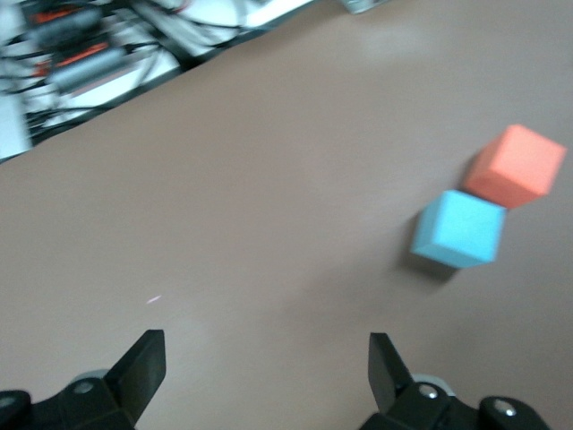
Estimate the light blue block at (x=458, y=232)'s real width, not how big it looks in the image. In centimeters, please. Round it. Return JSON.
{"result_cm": 8}

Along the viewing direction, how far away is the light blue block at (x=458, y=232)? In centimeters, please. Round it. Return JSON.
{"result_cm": 35}

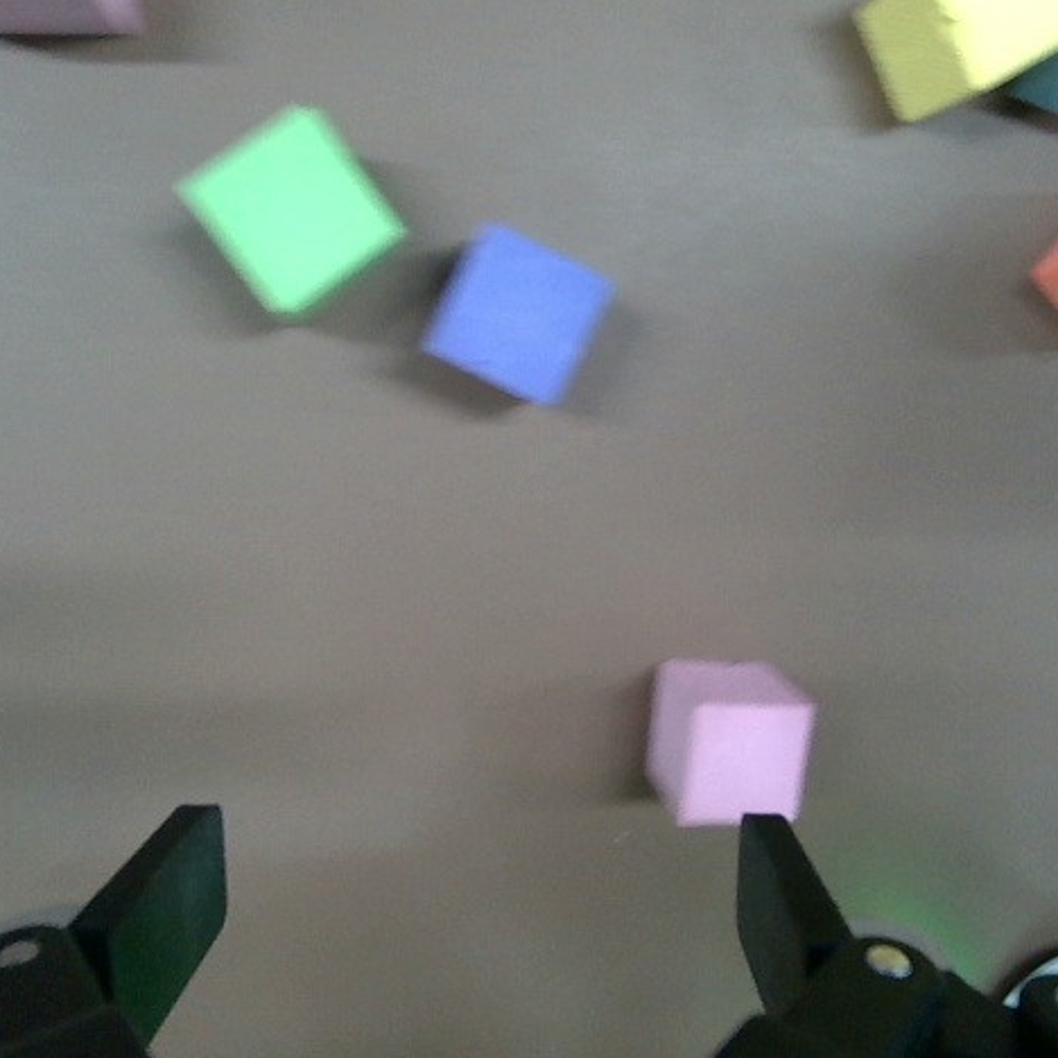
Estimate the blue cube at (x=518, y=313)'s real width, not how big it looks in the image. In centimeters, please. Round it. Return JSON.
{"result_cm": 6}

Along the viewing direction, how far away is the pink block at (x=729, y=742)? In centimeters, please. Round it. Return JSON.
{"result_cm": 41}

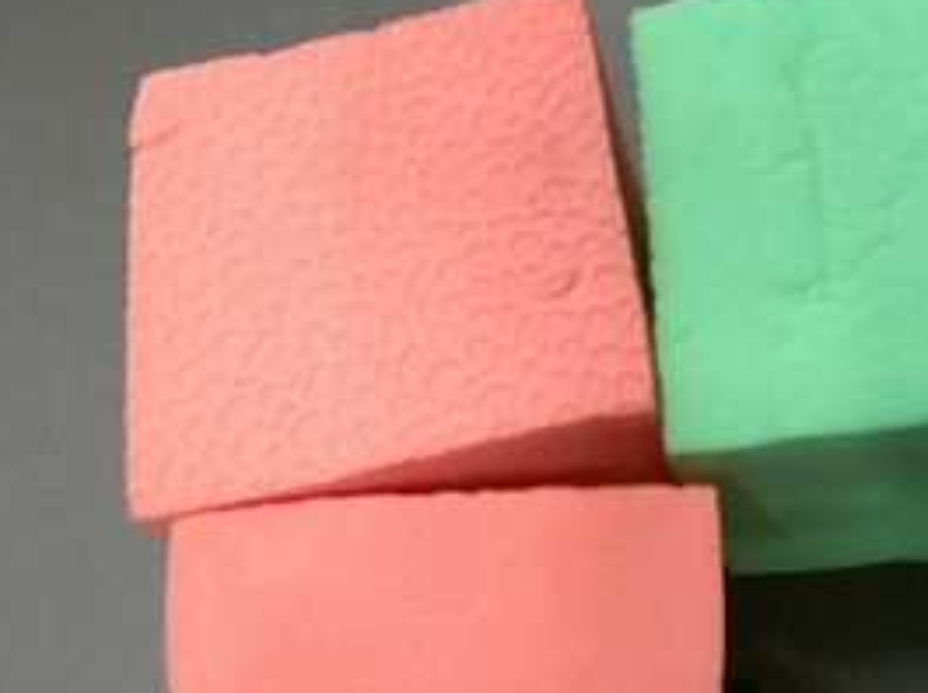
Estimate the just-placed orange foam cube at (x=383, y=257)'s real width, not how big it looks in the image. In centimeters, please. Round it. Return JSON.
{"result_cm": 6}

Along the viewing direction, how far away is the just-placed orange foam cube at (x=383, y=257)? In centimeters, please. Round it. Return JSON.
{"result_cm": 16}

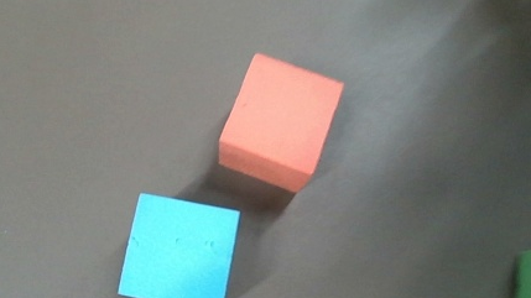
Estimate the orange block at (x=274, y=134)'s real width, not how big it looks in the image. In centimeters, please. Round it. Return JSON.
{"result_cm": 6}

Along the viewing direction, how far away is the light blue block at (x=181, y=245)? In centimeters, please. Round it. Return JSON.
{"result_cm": 28}

